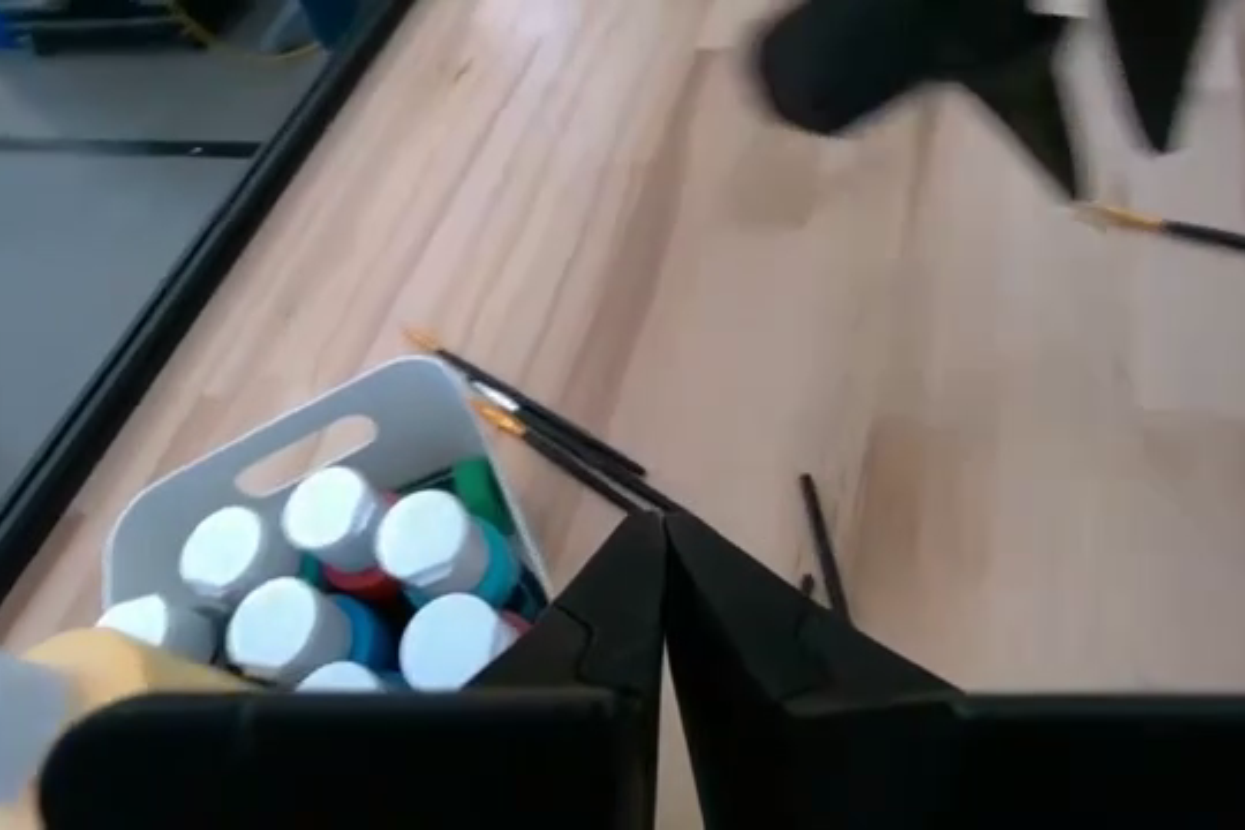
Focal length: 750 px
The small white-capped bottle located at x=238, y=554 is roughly 1.0 inches across.
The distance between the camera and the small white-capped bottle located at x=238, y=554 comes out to 8.5 inches.
